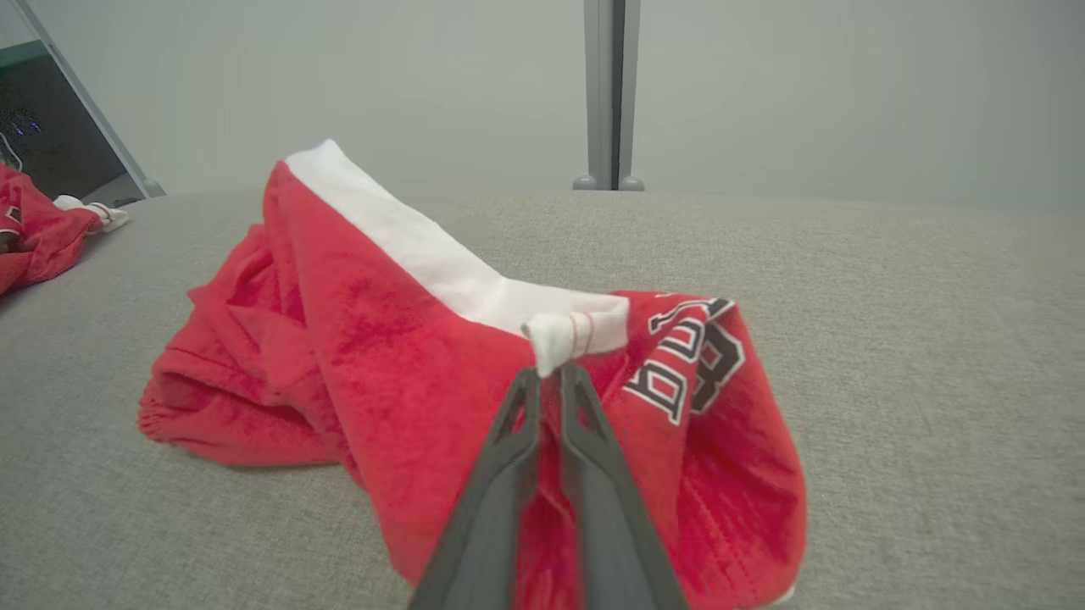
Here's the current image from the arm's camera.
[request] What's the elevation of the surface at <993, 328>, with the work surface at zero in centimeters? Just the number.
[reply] 0.0
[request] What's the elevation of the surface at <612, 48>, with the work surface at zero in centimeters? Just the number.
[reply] 3.9
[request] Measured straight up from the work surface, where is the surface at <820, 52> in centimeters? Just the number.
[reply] 3.1
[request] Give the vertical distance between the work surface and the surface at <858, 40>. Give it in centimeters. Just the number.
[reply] 4.4
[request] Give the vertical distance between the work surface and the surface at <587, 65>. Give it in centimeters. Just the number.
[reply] 2.3
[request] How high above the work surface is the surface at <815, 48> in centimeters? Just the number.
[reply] 3.5
